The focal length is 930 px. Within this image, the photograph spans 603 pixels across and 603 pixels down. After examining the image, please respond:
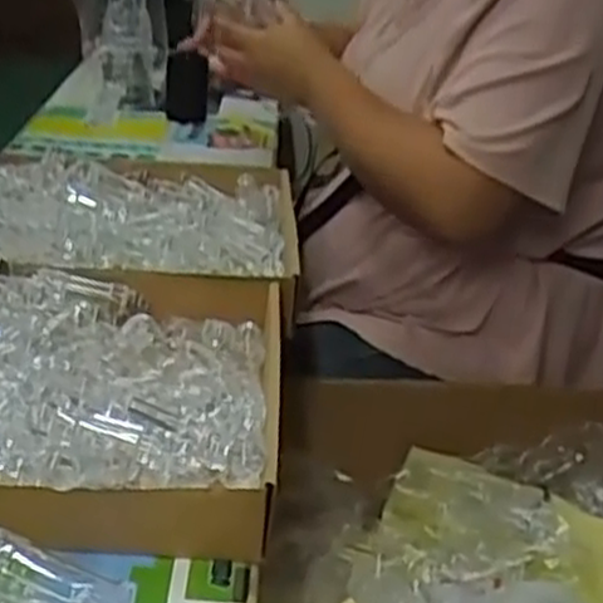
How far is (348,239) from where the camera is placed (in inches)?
41.83

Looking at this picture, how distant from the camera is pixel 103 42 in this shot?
1.366 m

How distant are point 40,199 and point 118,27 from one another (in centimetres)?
58.3

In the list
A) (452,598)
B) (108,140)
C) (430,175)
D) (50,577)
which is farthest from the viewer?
(108,140)

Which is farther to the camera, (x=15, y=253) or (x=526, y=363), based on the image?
(x=526, y=363)

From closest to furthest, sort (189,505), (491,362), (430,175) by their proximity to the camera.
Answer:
(189,505)
(430,175)
(491,362)

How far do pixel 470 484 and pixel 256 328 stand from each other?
259 millimetres

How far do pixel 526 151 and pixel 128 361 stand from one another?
408 millimetres

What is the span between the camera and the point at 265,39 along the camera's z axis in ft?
3.390

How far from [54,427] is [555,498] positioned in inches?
21.68

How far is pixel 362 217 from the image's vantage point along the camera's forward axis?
1047mm

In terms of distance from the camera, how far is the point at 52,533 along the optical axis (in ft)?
1.673

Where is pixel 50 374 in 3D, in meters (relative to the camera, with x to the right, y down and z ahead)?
(-0.167, 0.049, 0.612)

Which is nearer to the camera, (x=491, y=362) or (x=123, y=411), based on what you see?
(x=123, y=411)

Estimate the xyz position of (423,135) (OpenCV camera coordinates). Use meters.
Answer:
(0.113, -0.153, 0.894)

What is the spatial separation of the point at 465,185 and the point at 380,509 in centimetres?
32.1

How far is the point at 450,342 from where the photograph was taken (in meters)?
1.043

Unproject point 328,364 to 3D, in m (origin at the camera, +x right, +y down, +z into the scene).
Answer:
(0.028, 0.066, 0.969)

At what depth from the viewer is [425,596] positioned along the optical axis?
0.827 metres

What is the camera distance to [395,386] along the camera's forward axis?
89.4 centimetres

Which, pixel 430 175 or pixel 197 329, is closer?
pixel 197 329

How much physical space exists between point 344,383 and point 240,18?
43.8 centimetres

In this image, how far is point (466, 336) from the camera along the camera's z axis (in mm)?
1044
